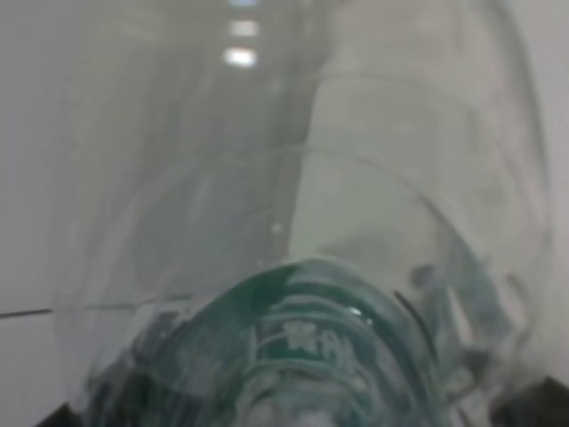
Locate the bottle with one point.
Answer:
[301, 293]

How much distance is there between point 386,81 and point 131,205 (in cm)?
14.2

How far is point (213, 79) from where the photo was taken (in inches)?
11.03

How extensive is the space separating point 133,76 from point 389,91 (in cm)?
13.2

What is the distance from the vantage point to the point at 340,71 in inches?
10.33

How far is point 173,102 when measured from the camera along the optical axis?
0.933ft

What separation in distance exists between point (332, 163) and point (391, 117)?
0.04 m

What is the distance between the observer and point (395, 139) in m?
0.26

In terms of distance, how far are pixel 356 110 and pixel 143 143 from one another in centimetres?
11.3

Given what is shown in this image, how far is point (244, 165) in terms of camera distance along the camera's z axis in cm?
27.4

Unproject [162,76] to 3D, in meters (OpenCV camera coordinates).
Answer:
(-0.063, -0.070, 0.283)

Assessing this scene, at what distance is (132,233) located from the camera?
27.3 cm

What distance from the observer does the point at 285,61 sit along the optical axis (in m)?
0.27

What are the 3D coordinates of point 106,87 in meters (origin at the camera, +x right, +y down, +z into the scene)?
(-0.093, -0.064, 0.286)

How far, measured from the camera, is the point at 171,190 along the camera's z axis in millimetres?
276
